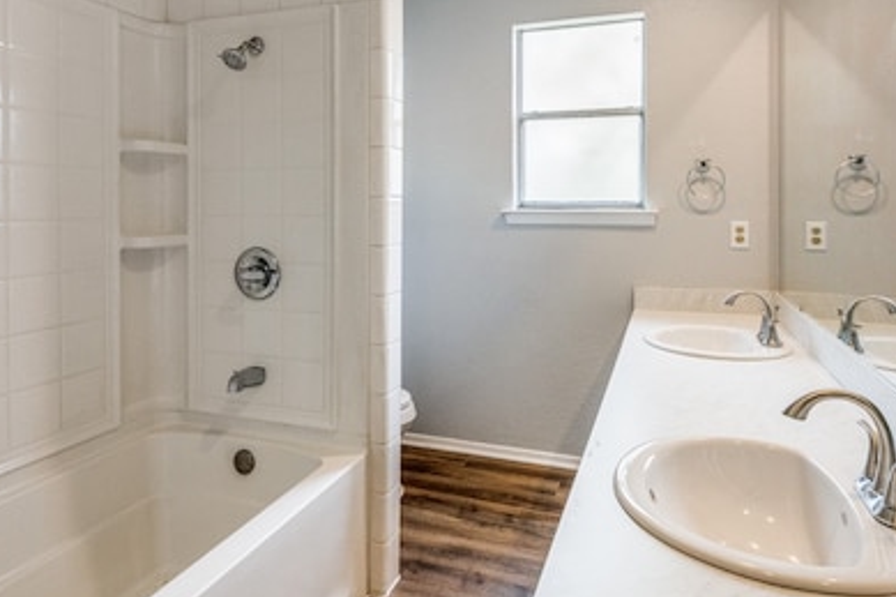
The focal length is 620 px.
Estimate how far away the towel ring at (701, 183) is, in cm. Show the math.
Edges: (703, 158), (703, 215)
Physical size: about 23.6 cm
Size in pixels = 215 - 158 = 57 px
Depth = focal length * physical size / size in pixels = 620 * 23.6 / 57 = 256.7 cm
